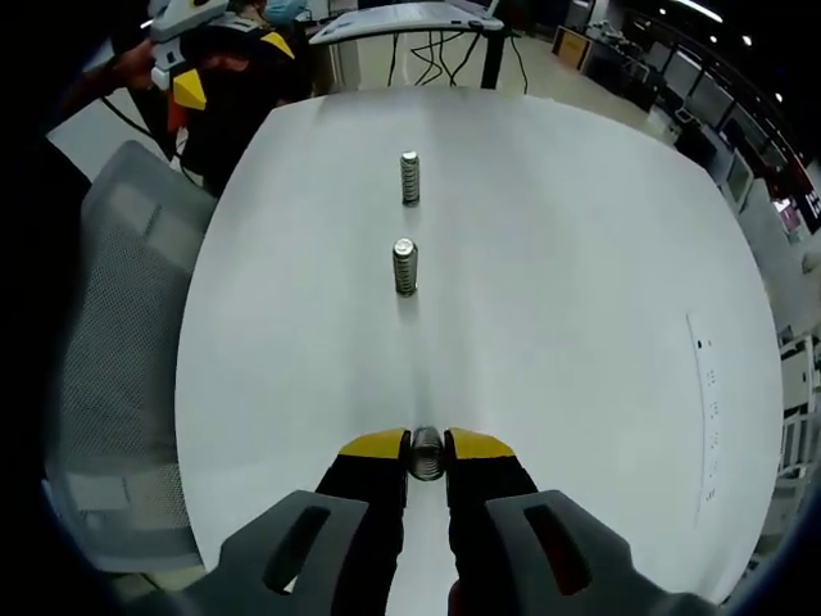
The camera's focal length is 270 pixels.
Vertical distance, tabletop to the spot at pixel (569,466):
0.0 cm
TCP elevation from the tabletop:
5.3 cm
